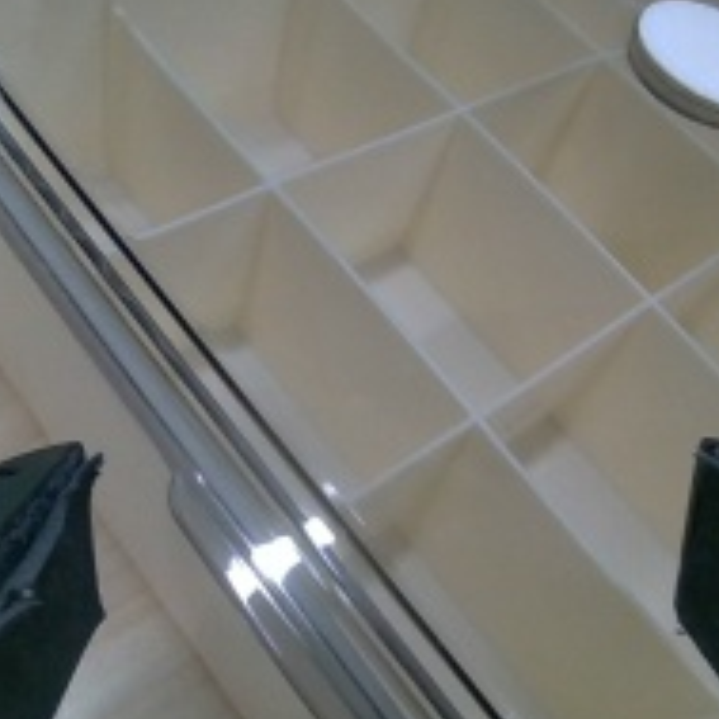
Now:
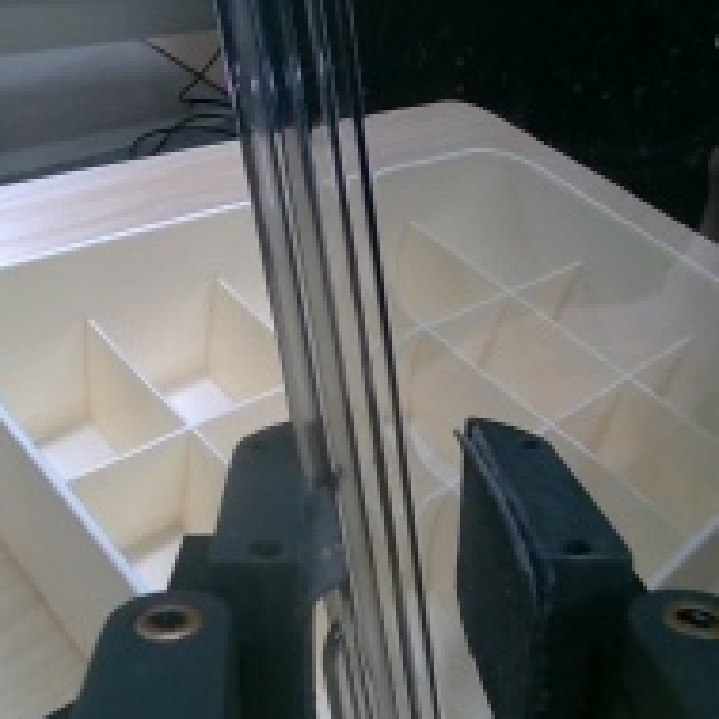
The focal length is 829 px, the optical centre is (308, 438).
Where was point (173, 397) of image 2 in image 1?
[239, 140]
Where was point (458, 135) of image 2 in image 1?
out of view
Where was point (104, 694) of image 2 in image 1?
on the gripper
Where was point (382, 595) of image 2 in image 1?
moved
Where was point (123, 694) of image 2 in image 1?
on the gripper
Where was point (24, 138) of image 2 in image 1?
out of view
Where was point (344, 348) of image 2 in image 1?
moved
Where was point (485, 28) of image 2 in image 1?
out of view
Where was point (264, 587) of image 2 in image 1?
on the gripper
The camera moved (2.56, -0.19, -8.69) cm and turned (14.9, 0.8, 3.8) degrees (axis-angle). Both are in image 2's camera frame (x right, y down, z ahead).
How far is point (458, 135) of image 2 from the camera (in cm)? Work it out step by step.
In image 1: out of view, so can't triangulate
Depth by eye ≈ 10.5 cm
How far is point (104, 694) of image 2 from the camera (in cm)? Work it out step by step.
In image 1: it moves with the camera, so can't triangulate
Depth by eye ≈ 6.2 cm
